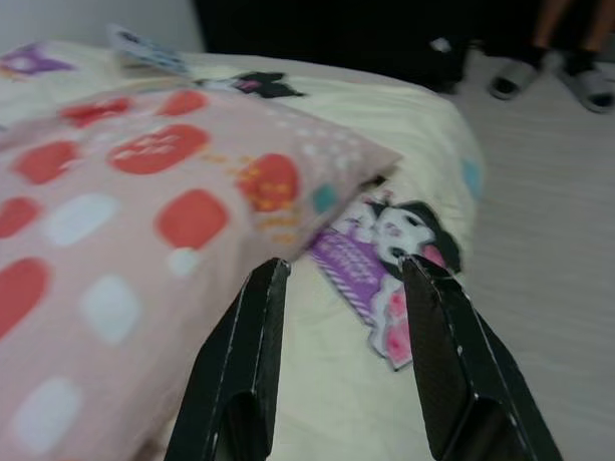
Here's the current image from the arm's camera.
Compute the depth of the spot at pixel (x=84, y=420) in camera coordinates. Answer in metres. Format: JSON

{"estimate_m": 0.298}

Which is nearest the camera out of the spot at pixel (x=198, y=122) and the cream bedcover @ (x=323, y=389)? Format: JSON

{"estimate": "cream bedcover @ (x=323, y=389)"}

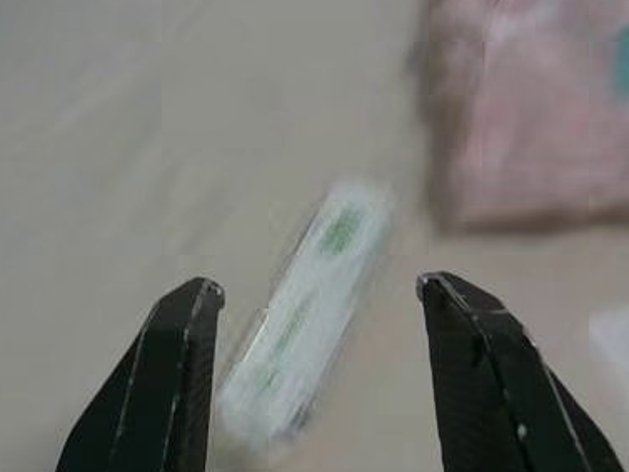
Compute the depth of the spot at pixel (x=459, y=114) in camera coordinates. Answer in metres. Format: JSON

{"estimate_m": 0.326}

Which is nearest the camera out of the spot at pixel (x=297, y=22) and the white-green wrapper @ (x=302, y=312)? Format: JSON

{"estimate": "white-green wrapper @ (x=302, y=312)"}

